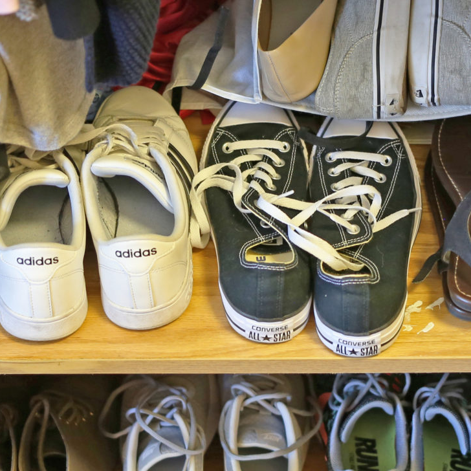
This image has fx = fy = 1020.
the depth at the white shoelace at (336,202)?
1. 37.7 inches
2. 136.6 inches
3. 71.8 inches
1
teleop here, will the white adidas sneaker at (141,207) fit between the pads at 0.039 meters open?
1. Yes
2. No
2
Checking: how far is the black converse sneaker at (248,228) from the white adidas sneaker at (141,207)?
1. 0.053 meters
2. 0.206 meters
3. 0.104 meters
3
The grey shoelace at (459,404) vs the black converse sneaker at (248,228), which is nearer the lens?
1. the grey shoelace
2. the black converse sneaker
2
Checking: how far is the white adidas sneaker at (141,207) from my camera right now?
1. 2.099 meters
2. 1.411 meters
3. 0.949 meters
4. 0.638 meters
3
